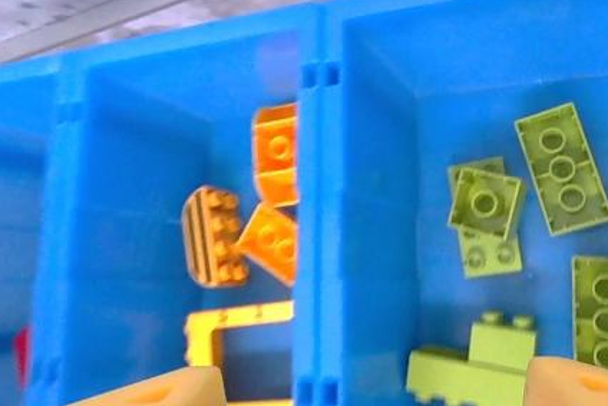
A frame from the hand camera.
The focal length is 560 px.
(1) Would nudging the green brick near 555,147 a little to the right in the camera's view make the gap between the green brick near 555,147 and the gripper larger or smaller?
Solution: larger
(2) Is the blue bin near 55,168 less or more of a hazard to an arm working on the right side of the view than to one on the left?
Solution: less
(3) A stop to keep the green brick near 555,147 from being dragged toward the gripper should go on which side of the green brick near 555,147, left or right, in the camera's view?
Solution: left
